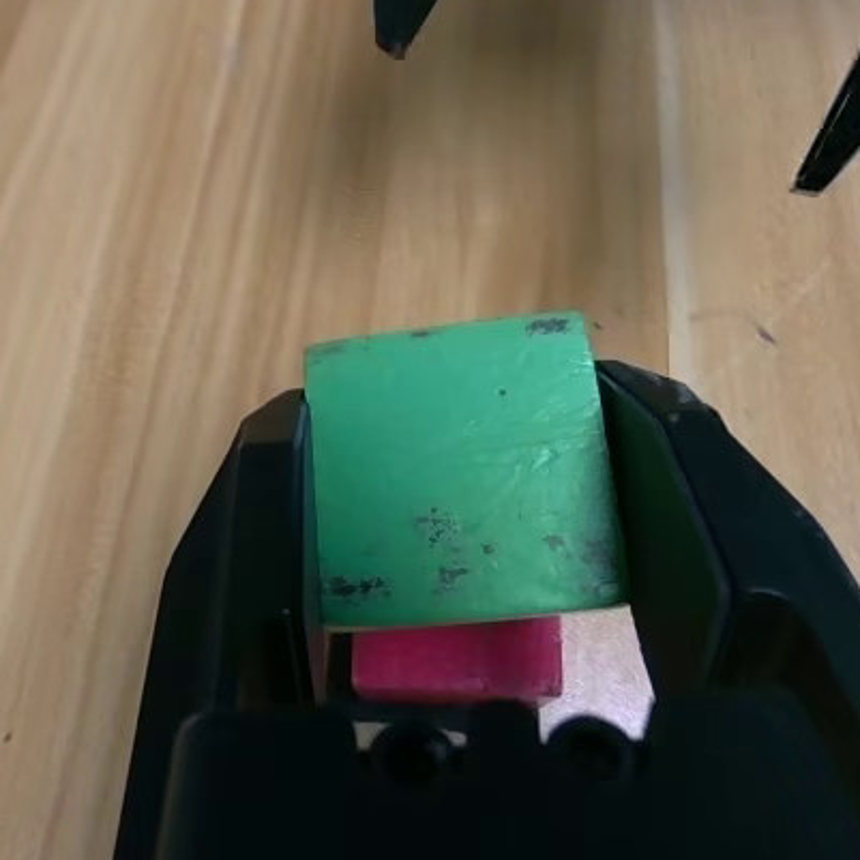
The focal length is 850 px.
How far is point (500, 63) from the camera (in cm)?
26.8
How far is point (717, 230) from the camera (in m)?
0.239
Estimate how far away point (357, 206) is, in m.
0.249
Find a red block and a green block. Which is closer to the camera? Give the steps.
Red block: pixel (475, 659), depth ≈ 14.1 cm
Green block: pixel (464, 492), depth ≈ 11.6 cm
Compare the depths: 11.6 < 14.1
Closer to the camera: green block
